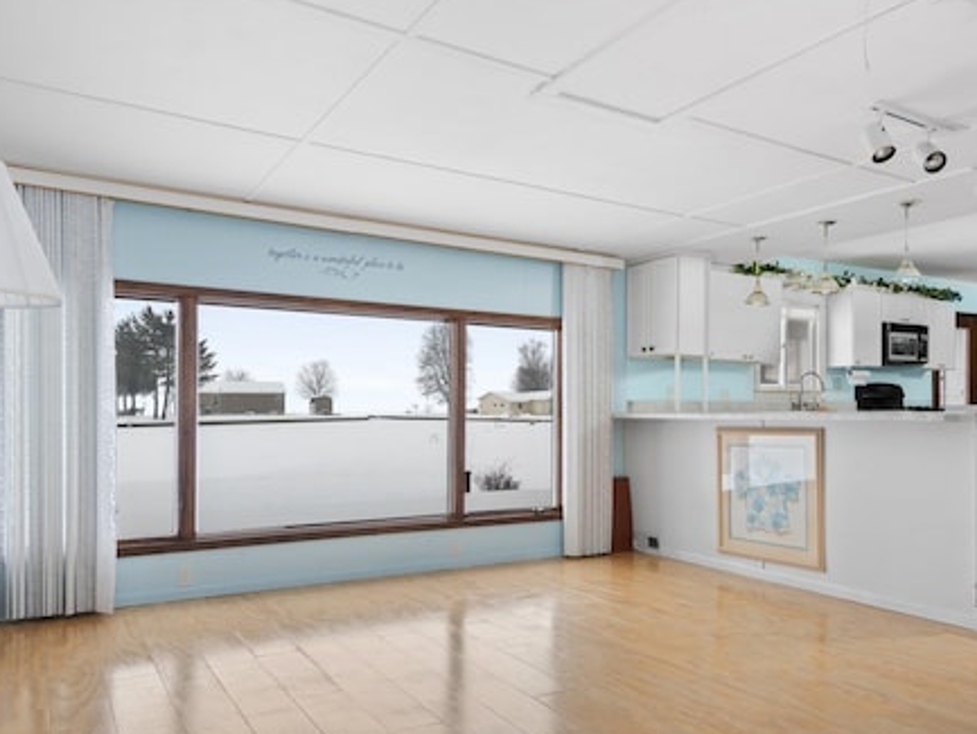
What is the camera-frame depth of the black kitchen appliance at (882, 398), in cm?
566.8
